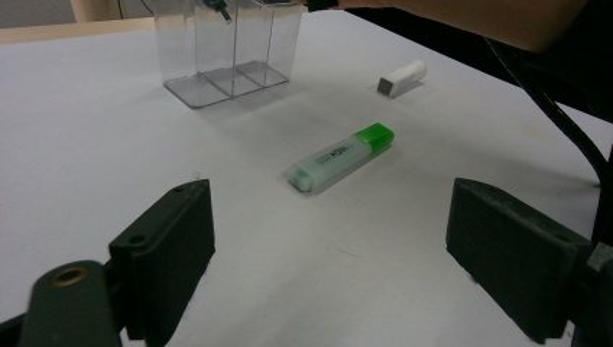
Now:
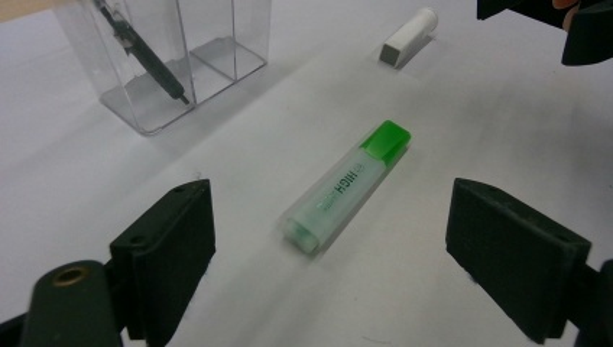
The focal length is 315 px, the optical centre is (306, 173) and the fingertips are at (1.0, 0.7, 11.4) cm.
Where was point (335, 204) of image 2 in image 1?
[328, 162]
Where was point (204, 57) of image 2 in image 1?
[243, 70]
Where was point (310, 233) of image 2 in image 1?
[307, 175]
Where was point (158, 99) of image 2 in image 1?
[207, 88]
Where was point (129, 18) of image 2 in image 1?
[201, 41]
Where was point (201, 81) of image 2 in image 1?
[239, 84]
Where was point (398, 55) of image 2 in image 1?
[391, 87]
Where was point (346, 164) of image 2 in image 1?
[340, 143]
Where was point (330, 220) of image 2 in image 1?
[324, 171]
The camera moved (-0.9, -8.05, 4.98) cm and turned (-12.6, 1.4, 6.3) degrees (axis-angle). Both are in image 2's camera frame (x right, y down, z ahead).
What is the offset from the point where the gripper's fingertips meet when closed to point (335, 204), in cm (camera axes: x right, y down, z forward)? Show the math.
Match in image 1: (328, 162)
Lens distortion: small
With the camera's turn undone = (328, 162) rotated by (12.6, -1.4, -6.3) degrees = (316, 89)
Parallax in y = 89 − 204 = -115 px
Pixels from centre = 89 − 173 = -84 px
Depth = (focal length × move down − pixels from centre × move ahead) / parallax = (315 × (-8.05) − (-84) × 4.98) / (-115) = (-2535.75 − (-418.32)) / (-115) = -2117.43 / (-115) = 18.4 cm
Right of the camera = (x − centre x) × depth / focal length = (335 − 306) × 18.4 / 315 = 1.7 cm
Down from the camera = (y − centre y) × depth / focal length = (204 − 173) × 18.4 / 315 = 1.8 cm
Offset = (right, down, depth) − fingertips = (1.7, 1.8, 18.4) − (1.0, 0.7, 11.4) = (0.7, 1.1, 7.0) cm
Between the fingers? no
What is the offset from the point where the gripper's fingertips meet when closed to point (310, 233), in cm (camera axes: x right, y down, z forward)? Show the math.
Match in image 1: (307, 175)
Lens distortion: small
With the camera's turn undone = (307, 175) rotated by (12.6, -1.4, -6.3) degrees = (296, 105)
Parallax in y = 105 − 233 = -128 px
Pixels from centre = 105 − 173 = -68 px
Depth = (focal length × move down − pixels from centre × move ahead) / parallax = (315 × (-8.05) − (-68) × 4.98) / (-128) = (-2535.75 − (-338.64)) / (-128) = -2197.11 / (-128) = 17.2 cm
Right of the camera = (x − centre x) × depth / focal length = (310 − 306) × 17.2 / 315 = 0.2 cm
Down from the camera = (y − centre y) × depth / focal length = (233 − 173) × 17.2 / 315 = 3.3 cm
Offset = (right, down, depth) − fingertips = (0.2, 3.3, 17.2) − (1.0, 0.7, 11.4) = (-0.8, 2.6, 5.8) cm
Between the fingers? no
